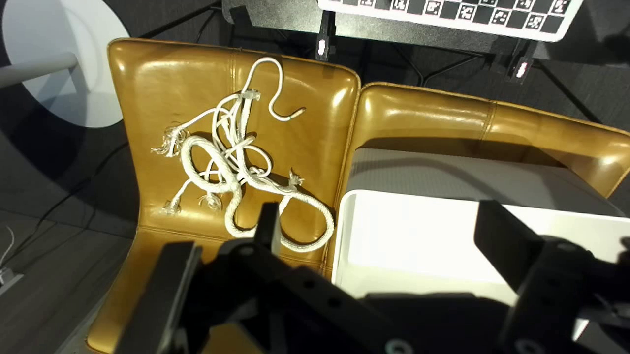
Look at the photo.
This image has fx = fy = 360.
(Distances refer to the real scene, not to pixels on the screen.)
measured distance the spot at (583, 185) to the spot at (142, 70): 746 mm
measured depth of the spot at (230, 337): 653 mm
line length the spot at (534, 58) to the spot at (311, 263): 534 mm
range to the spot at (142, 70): 645 mm
